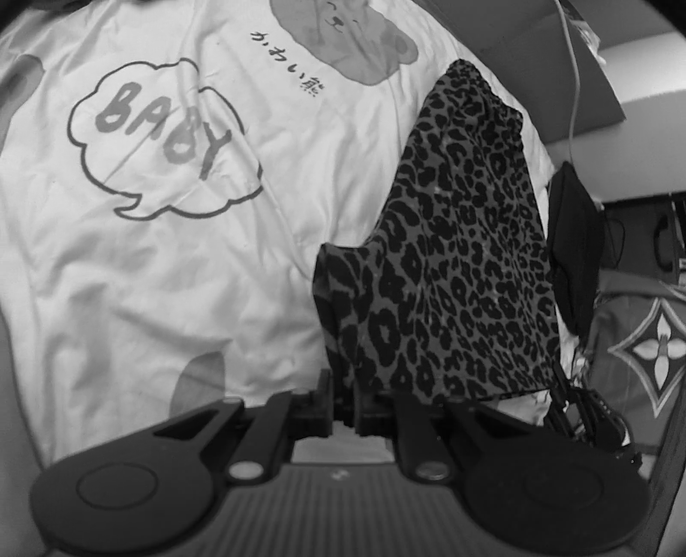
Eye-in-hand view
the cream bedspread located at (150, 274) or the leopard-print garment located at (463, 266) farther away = the leopard-print garment
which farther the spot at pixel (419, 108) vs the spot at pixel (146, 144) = the spot at pixel (419, 108)
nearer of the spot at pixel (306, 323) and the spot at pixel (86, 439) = the spot at pixel (86, 439)
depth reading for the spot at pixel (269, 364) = 8 inches
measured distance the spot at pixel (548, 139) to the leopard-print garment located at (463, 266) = 19 inches
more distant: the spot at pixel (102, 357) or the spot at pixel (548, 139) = the spot at pixel (548, 139)
